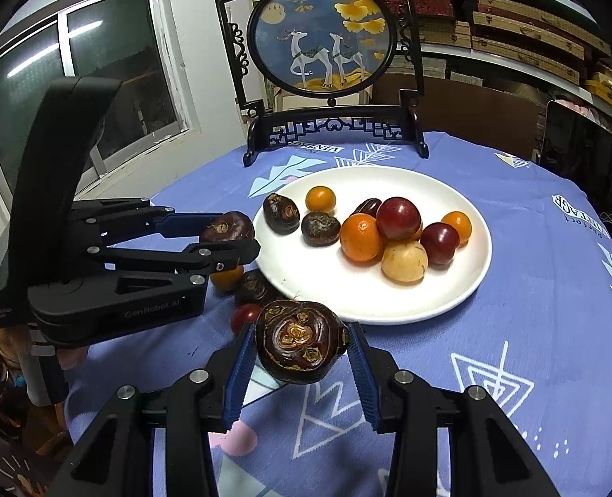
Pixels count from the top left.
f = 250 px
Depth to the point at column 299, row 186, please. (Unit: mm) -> 333 mm.
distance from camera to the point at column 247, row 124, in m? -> 1.449 m.
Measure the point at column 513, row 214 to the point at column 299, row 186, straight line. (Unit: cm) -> 31.6 cm.
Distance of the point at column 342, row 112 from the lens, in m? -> 0.490 m.
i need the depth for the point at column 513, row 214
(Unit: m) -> 0.276 m.
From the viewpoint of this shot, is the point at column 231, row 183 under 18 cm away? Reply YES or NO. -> NO.
